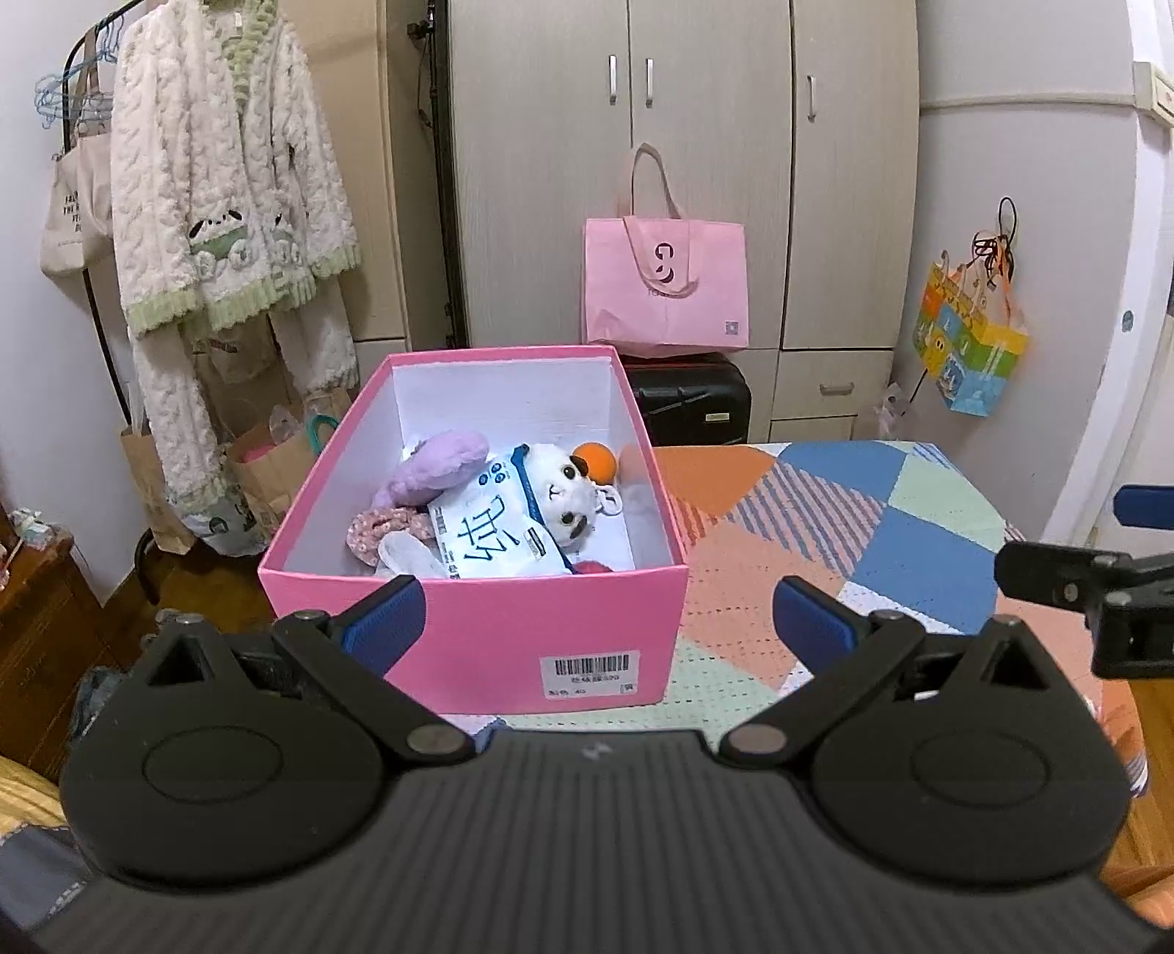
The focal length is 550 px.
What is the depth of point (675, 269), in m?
1.01
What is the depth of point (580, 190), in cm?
101.2
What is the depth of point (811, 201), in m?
1.05
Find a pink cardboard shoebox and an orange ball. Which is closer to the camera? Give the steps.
Pink cardboard shoebox: pixel (503, 647), depth ≈ 24.9 cm
Orange ball: pixel (605, 459), depth ≈ 46.1 cm
Comparison: 24.9 < 46.1
Closer: pink cardboard shoebox
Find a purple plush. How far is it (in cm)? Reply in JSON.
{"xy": [450, 459], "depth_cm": 33.8}
